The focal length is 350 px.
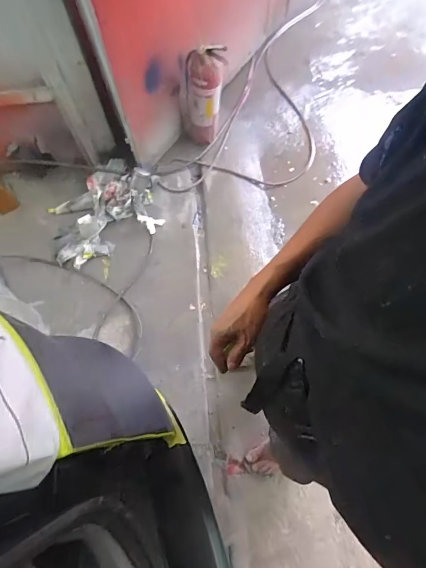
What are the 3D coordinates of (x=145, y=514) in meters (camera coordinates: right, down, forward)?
(-0.101, 0.342, 0.554)

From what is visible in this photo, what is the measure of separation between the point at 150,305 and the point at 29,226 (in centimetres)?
62.6

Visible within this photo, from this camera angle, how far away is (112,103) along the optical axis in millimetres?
1237

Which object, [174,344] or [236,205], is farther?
[236,205]

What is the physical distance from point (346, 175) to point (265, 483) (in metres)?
1.340

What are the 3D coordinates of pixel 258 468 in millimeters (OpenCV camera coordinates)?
(153, 608, 1218)

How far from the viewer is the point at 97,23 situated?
0.969 m

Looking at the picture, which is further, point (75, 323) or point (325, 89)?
point (325, 89)

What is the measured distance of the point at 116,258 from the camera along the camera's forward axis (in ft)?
4.854

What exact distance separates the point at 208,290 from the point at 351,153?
980mm

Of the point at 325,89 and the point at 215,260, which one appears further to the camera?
the point at 325,89

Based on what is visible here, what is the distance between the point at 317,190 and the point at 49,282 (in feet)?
4.132

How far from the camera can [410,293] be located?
35.6cm

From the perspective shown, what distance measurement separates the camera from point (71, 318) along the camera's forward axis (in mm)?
1320

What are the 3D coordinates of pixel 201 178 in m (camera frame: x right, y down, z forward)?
(-0.051, -0.490, 1.569)

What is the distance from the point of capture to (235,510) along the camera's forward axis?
3.937 ft

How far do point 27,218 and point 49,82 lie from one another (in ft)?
1.886

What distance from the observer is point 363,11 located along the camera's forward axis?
169.8 centimetres

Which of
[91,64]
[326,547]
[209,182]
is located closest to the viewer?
[91,64]

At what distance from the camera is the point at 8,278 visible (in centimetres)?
138.4

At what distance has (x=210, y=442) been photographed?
1267mm

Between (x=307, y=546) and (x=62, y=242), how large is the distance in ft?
4.627

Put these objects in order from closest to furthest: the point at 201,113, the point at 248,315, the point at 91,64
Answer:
the point at 248,315 → the point at 91,64 → the point at 201,113
